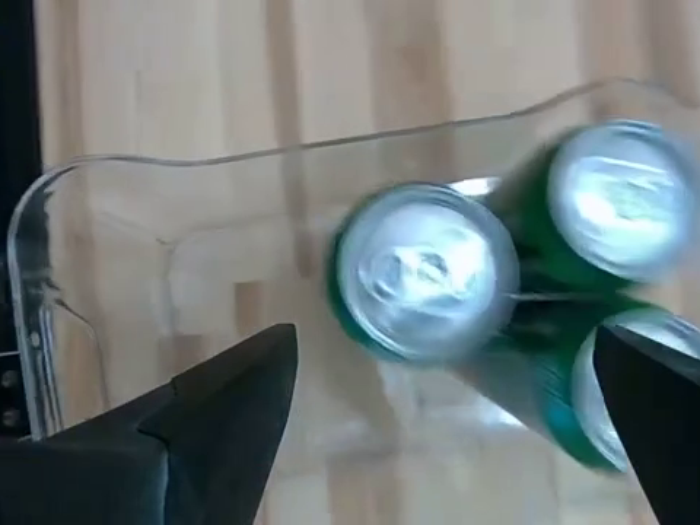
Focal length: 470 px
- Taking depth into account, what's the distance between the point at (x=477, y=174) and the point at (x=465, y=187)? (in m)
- Approximately 0.011 m.
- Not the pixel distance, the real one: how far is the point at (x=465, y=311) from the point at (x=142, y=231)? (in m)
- Around 0.201 m.
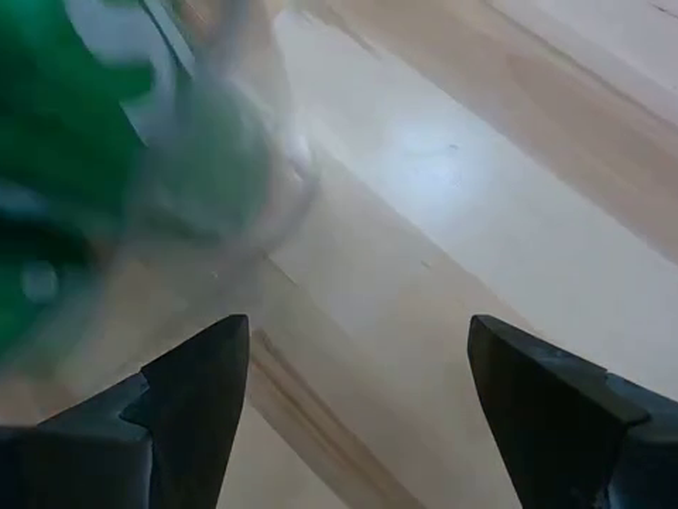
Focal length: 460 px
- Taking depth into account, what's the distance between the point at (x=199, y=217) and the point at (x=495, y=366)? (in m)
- Approximately 0.127 m.
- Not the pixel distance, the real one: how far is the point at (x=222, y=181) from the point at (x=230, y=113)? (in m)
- Around 0.028 m.
